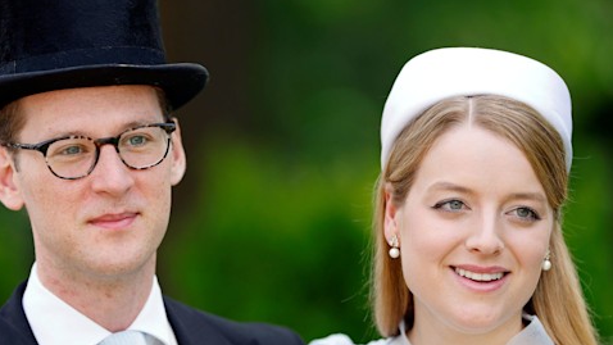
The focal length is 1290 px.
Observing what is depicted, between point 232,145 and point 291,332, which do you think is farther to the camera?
point 232,145

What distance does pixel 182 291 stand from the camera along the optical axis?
259 inches

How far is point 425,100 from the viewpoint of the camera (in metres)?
3.60

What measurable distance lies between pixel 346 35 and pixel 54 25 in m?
11.2

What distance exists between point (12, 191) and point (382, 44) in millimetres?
10629

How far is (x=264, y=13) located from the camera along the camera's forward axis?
42.4 ft

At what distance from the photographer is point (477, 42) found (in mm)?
11787

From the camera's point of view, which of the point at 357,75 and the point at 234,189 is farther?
the point at 357,75

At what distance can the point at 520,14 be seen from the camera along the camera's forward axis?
1180 centimetres

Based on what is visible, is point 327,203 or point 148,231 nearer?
point 148,231

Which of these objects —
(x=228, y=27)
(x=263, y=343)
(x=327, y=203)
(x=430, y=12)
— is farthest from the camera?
(x=430, y=12)

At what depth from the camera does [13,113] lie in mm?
3865

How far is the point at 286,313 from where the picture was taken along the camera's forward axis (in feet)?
19.9

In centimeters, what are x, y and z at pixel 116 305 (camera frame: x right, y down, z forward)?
(-58, 40, 390)

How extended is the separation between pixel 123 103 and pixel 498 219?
3.84ft

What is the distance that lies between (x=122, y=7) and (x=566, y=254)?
1507mm

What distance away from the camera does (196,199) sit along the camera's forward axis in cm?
798

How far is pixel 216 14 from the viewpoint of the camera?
8461mm

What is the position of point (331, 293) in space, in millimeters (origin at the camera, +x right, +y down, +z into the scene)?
(118, 568, 6082)

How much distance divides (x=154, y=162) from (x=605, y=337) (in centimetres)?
258

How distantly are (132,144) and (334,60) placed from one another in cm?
1116

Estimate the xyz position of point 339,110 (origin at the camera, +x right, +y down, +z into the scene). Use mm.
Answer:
(383, -722, 15105)

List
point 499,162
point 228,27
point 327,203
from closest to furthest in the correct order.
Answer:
point 499,162 < point 327,203 < point 228,27
